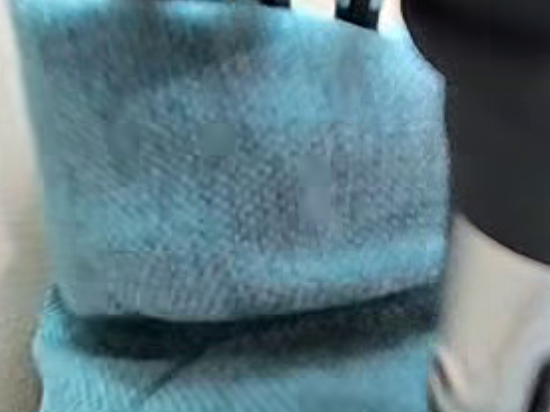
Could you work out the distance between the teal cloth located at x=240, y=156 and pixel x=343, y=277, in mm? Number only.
28
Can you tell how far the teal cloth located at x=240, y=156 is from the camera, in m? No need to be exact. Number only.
0.10
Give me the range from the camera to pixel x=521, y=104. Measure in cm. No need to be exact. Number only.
5
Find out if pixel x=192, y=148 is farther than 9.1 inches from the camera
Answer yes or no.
no
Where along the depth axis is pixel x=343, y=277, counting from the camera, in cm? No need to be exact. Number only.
11
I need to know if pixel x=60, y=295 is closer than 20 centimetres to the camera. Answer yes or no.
yes
